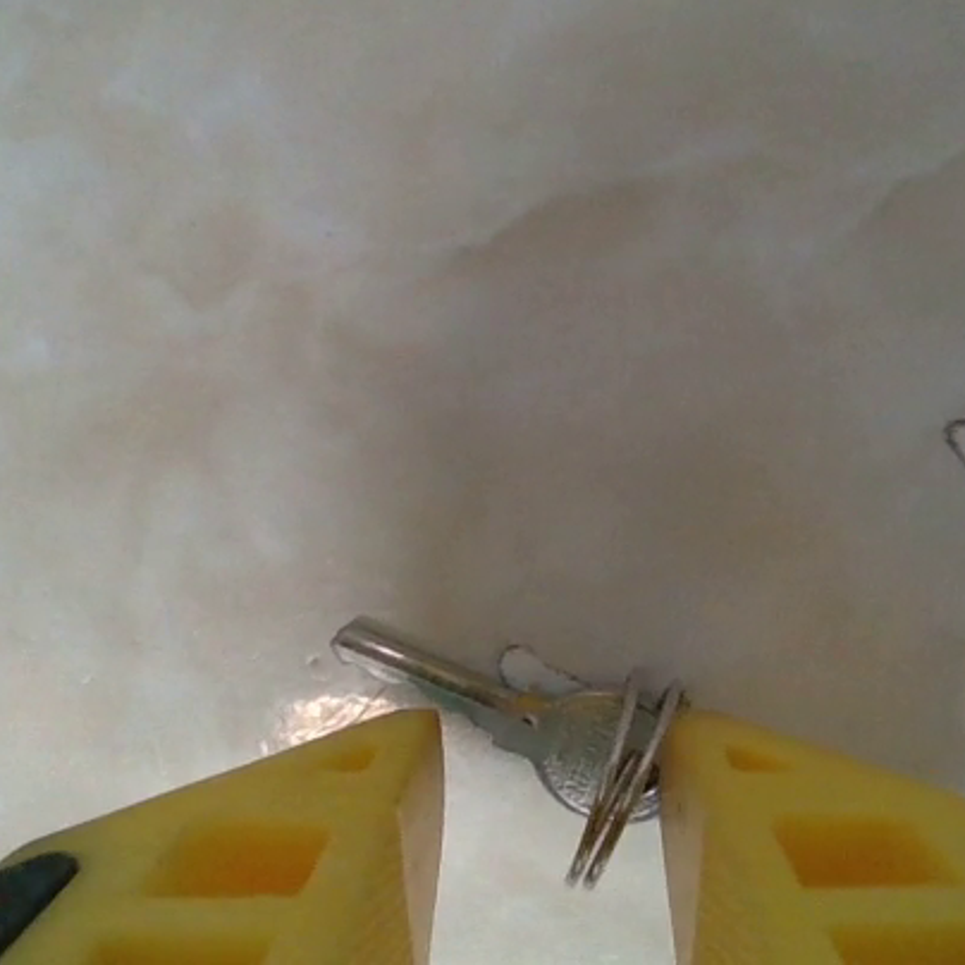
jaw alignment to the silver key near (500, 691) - left 0.6 centimetres and up 0.0 centimetres
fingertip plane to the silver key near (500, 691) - 0.9 centimetres
